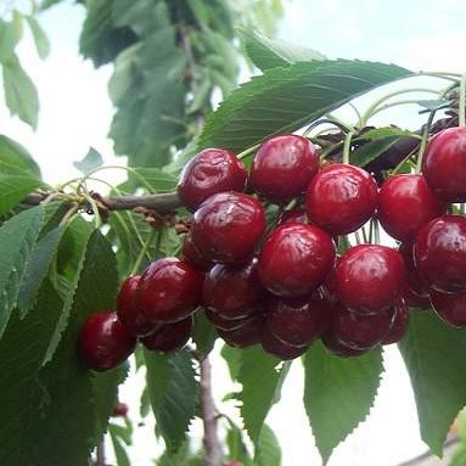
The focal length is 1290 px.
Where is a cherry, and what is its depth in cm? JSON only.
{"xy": [460, 163], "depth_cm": 39.5}
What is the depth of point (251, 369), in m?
0.53
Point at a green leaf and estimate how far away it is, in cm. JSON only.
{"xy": [292, 99], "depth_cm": 46.6}
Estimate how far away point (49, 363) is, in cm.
46.8
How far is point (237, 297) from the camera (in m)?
0.41
